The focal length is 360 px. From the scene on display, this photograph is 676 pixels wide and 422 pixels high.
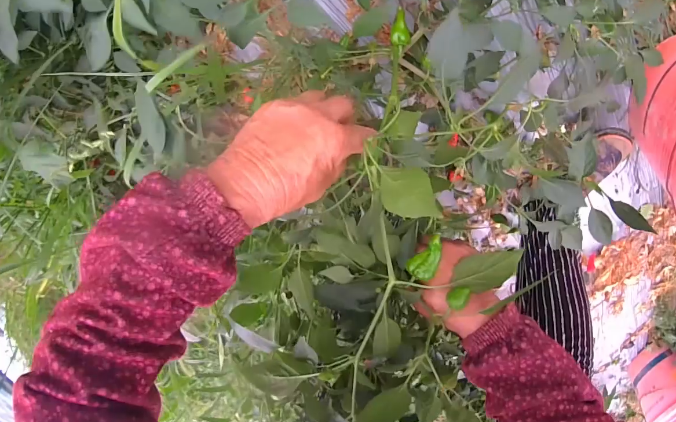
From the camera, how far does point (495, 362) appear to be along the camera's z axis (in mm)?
259

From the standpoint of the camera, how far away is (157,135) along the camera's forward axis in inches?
8.60

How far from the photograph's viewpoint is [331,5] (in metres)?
0.463

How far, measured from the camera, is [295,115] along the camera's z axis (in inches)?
9.60

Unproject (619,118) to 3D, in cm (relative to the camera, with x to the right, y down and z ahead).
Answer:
(46.6, -14.7, 44.2)

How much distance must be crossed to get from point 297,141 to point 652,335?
1557 mm

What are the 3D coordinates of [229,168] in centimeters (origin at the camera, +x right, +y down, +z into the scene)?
(-7.2, -2.7, 22.8)

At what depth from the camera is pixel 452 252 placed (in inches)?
12.78

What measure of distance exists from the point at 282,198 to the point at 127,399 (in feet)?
0.555

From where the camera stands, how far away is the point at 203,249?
0.206m

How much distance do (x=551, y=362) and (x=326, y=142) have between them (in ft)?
0.819

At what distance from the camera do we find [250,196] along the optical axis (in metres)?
0.225

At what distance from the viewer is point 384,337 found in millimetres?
314

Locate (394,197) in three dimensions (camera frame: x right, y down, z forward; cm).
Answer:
(3.4, -0.8, 21.8)

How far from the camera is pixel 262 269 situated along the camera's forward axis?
1.179 ft

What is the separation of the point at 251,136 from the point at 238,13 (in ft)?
0.311
